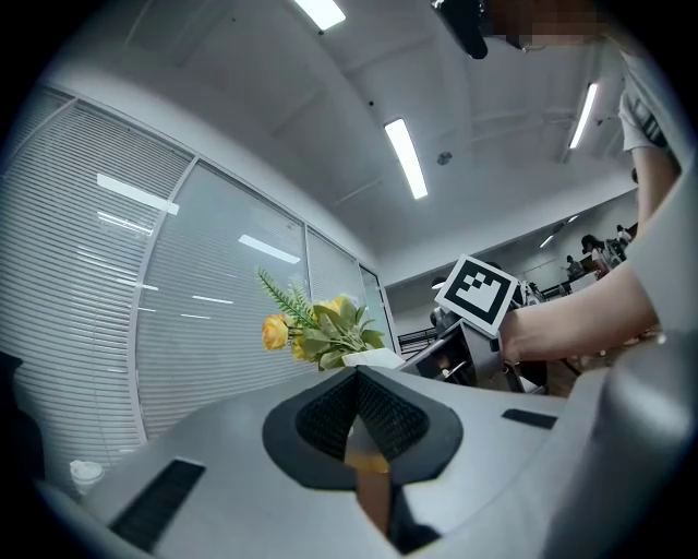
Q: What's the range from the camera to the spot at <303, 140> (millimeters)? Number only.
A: 1751
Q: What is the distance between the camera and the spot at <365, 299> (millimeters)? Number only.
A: 2271
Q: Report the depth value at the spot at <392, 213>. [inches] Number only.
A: 131.6
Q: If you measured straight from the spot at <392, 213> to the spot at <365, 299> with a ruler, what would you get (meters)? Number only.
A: 2.141
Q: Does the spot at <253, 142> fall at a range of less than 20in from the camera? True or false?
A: False.
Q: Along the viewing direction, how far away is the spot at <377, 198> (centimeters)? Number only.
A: 291.8
